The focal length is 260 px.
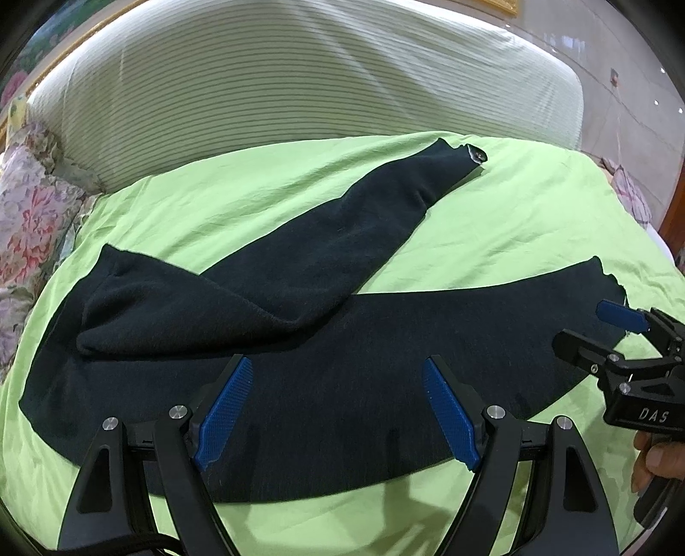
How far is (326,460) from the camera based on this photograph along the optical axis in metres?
0.14

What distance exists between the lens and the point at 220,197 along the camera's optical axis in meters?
0.31

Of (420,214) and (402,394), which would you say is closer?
(402,394)

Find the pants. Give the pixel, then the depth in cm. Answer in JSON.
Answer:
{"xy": [326, 385], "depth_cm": 17.0}

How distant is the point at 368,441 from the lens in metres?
0.14

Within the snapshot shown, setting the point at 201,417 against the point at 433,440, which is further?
the point at 433,440

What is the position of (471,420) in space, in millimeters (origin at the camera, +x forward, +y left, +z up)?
(71, -44, -45)

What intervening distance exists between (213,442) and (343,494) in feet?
0.33

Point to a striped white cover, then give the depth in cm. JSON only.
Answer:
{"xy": [300, 81], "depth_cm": 30.4}

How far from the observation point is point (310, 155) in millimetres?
330

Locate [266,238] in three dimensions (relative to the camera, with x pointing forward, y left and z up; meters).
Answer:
(0.257, 0.073, 0.047)

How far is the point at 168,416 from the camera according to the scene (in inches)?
2.64

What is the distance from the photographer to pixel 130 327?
0.17m

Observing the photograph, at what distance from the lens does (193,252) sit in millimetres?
257

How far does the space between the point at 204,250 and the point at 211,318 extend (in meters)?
0.12

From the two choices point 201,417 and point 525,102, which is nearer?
point 201,417

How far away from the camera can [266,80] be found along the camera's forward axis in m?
0.30

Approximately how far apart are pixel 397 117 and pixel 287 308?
384mm

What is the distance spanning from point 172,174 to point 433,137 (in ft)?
1.49
